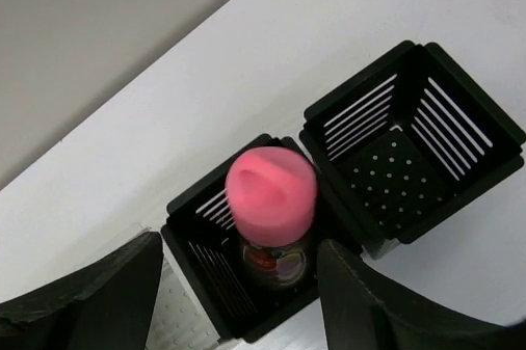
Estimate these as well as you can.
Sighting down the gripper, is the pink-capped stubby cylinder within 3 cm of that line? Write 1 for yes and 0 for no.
1
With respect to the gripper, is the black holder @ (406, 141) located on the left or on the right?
right
